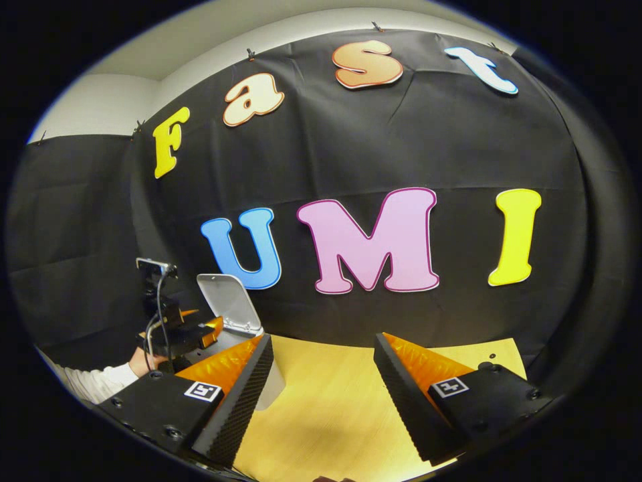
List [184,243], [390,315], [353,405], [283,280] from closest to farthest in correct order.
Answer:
[353,405] → [390,315] → [283,280] → [184,243]

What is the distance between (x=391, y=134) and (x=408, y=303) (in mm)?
558

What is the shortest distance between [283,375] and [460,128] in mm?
1046

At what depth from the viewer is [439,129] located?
43.9cm

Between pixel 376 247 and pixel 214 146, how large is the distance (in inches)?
26.42

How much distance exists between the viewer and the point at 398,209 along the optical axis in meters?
0.528

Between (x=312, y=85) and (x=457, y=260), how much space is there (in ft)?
2.379

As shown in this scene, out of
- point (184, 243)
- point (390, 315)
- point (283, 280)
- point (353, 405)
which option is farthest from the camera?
point (184, 243)

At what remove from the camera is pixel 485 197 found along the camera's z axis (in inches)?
17.39

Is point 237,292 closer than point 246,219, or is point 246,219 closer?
point 237,292

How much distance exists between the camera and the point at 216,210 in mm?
727

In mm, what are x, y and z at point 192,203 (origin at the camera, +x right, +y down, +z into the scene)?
(-521, -175, 753)

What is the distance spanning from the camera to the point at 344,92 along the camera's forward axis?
1.594ft

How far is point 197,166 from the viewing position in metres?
0.683

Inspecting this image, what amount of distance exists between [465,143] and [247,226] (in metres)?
0.733

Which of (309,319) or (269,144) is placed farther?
(309,319)

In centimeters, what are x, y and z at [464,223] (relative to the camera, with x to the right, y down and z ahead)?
(38.1, -5.6, 48.1)

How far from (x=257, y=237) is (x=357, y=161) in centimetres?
41.5

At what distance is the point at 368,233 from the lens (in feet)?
1.894

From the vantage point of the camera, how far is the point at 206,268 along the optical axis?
2.828ft

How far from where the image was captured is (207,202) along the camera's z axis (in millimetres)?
728

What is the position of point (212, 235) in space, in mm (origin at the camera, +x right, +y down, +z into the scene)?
(-422, -28, 771)

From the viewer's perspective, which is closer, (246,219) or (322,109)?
(322,109)
